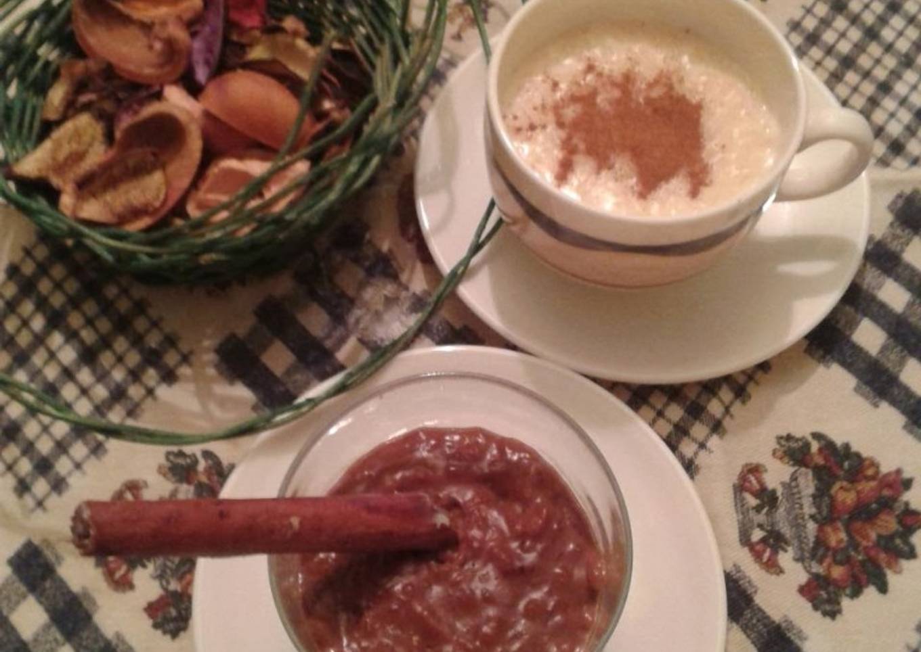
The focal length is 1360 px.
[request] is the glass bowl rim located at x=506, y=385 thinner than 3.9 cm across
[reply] No.
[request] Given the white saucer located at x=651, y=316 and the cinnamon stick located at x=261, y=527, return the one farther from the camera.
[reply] The white saucer.
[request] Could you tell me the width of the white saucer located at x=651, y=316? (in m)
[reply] About 0.129 m.
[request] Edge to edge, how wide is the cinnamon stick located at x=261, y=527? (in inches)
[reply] About 0.5 in.
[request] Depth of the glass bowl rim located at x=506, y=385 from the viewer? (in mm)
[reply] About 401 mm.
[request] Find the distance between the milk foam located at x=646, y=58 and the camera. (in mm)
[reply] About 418 mm.
